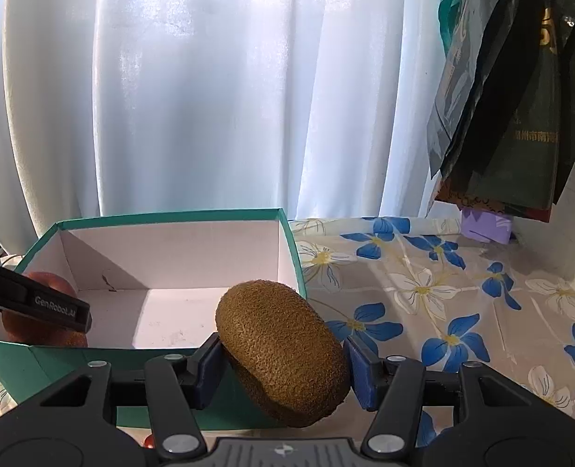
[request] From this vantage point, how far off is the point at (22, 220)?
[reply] 0.501 meters
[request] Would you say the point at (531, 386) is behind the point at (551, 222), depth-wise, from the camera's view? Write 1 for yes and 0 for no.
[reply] 0
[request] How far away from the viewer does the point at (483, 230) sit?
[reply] 0.431 meters
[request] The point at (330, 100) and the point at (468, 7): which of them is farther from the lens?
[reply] the point at (330, 100)
